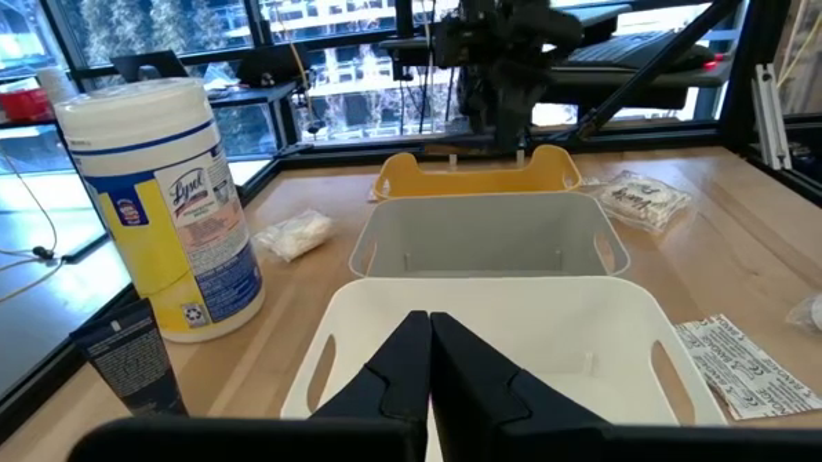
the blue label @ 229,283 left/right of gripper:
left
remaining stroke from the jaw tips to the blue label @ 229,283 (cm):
26
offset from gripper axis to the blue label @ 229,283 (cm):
left by 15, down by 10
